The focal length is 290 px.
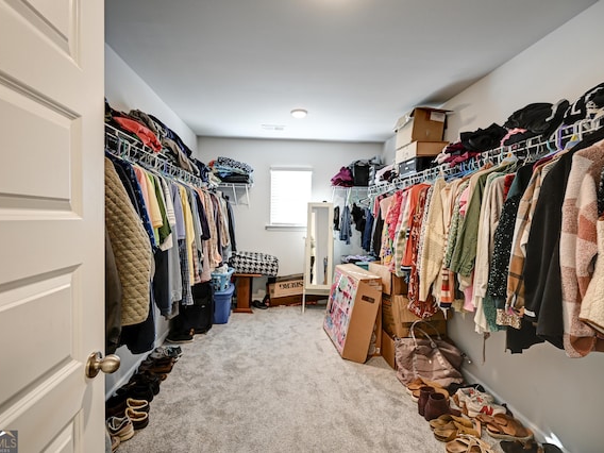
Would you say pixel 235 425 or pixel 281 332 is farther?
pixel 281 332

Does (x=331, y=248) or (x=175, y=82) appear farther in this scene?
(x=331, y=248)

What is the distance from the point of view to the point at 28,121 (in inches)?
18.5

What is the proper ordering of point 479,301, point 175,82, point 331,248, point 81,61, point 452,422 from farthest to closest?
point 331,248, point 175,82, point 452,422, point 479,301, point 81,61

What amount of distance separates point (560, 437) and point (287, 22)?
8.83 ft

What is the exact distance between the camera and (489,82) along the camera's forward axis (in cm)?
216

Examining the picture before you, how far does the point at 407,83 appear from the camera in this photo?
7.70 ft

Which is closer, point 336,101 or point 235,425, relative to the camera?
point 235,425

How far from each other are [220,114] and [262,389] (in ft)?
8.70

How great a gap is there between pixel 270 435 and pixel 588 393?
161 cm

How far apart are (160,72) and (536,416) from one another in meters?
3.38

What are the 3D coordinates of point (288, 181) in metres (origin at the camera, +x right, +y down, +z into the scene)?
(-0.20, -0.66, 4.16)

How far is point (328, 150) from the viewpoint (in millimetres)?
4184

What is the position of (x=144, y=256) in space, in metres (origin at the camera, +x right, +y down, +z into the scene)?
(-0.63, 0.12, 1.10)

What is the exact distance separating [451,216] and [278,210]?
107 inches

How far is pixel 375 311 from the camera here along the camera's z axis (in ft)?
8.17

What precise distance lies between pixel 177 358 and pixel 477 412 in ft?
7.34

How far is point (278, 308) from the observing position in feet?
12.6

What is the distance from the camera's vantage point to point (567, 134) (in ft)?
4.16

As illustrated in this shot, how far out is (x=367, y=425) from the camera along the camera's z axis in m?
1.72

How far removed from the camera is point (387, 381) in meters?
2.20

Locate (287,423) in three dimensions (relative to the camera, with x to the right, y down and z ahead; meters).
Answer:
(-0.09, 1.18, 1.70)

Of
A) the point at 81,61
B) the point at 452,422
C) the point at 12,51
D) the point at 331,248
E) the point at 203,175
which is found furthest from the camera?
the point at 331,248
